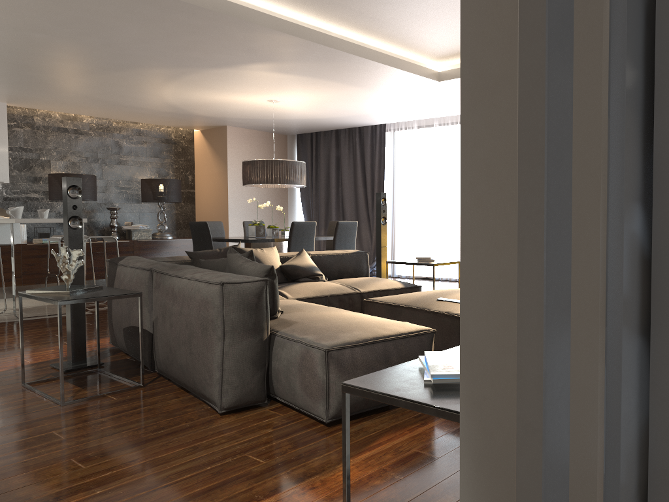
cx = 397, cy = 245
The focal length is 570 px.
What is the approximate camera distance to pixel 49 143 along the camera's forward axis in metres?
8.15

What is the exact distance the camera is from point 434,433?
265 centimetres

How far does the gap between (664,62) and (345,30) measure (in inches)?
191

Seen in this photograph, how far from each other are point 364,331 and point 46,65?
478 cm

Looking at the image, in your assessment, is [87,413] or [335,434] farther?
[87,413]

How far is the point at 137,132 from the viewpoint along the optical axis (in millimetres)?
9122

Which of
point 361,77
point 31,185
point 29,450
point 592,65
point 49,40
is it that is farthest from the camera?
point 31,185

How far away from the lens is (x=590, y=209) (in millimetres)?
655

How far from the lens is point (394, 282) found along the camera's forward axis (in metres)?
5.19

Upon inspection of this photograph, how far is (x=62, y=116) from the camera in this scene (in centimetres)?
827

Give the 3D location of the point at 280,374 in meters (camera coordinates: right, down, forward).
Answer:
(-0.61, 0.67, 2.97)

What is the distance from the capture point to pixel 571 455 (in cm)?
63

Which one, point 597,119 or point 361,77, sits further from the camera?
point 361,77

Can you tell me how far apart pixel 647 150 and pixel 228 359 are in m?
2.51

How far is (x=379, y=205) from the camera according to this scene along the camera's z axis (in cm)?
611

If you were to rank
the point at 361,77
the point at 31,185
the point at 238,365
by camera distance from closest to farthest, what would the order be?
1. the point at 238,365
2. the point at 361,77
3. the point at 31,185

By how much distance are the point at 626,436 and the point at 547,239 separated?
35 cm

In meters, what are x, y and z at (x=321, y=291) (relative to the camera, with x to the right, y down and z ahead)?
(-0.61, 0.37, 4.60)

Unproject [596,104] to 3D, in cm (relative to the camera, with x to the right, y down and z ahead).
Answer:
(23, -16, 66)

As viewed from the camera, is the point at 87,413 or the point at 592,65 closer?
the point at 592,65

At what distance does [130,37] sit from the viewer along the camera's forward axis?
4782 mm

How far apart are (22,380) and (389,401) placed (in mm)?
3022

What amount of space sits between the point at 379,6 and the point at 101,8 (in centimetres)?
205
